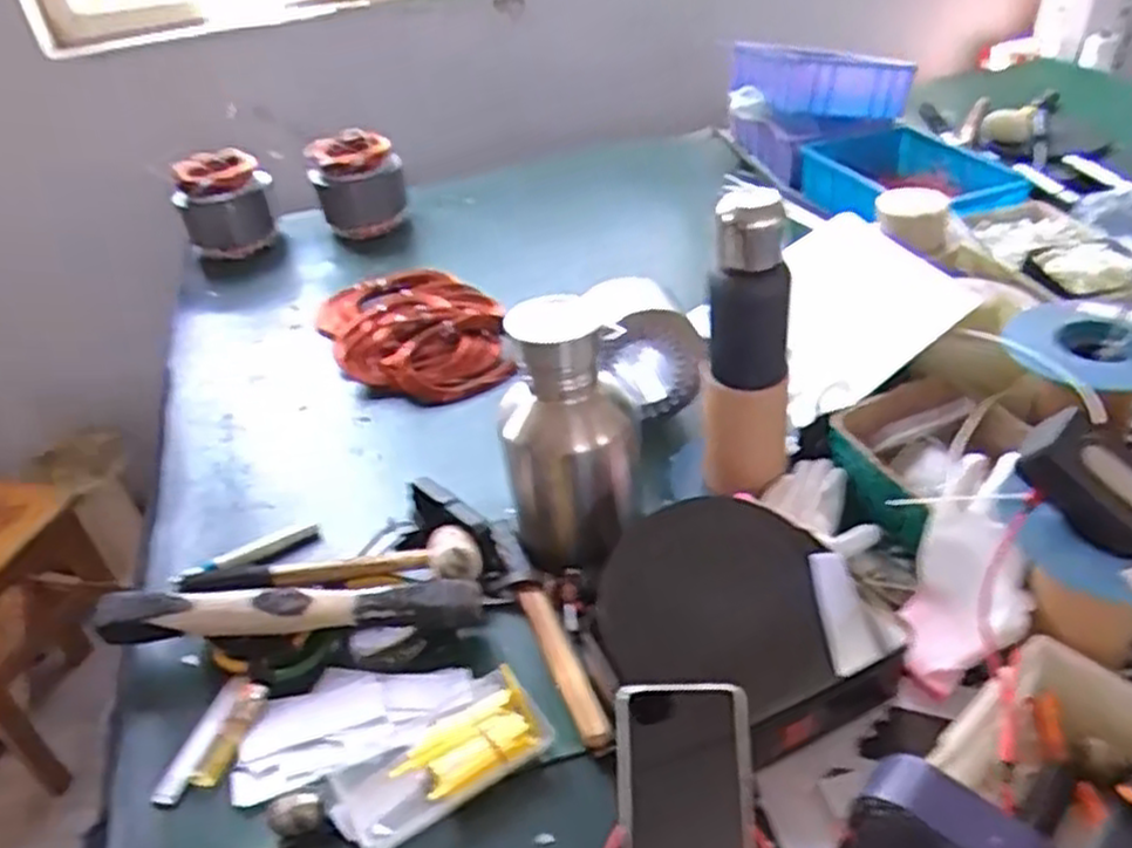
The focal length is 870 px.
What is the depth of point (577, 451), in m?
0.721
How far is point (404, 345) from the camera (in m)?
1.106
